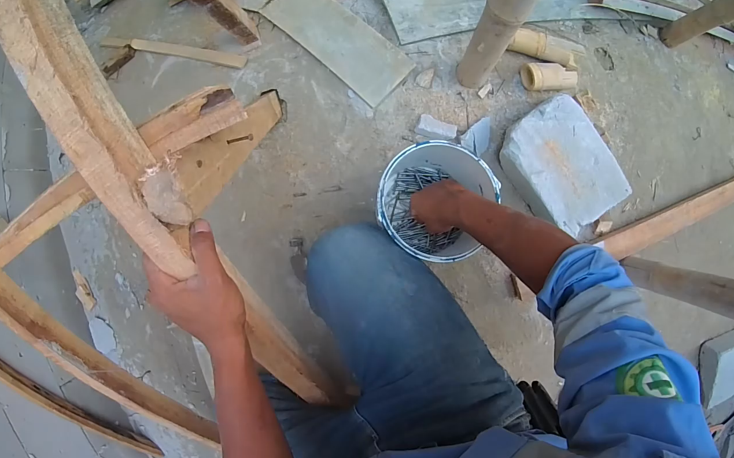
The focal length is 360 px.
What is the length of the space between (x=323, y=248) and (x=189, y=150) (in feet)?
0.892

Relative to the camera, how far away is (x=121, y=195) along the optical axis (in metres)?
0.245

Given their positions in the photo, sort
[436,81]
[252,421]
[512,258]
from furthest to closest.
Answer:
1. [436,81]
2. [512,258]
3. [252,421]

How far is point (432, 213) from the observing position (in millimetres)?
526

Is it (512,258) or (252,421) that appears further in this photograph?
(512,258)

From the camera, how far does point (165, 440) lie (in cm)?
79.0

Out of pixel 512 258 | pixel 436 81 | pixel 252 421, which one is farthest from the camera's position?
pixel 436 81

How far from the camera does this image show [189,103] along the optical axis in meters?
0.272

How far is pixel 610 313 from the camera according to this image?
239 mm

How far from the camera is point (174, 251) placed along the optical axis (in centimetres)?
29.5

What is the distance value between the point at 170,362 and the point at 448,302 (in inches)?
28.66

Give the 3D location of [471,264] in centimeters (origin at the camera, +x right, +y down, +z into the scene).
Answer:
(21.5, 6.9, 71.0)

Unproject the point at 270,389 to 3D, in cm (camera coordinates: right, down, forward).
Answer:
(-17.3, 28.3, 57.1)

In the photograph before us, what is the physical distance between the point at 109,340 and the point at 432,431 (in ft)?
2.906

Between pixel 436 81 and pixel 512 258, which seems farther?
pixel 436 81

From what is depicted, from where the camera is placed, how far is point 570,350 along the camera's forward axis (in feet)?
0.835

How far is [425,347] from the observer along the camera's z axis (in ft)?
1.413

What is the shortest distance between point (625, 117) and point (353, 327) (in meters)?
0.798

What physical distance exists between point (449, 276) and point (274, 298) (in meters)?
0.372

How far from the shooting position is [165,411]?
549 mm

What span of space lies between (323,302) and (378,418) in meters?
0.186

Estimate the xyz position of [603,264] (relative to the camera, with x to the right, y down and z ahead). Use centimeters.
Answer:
(22.3, 2.6, 28.0)
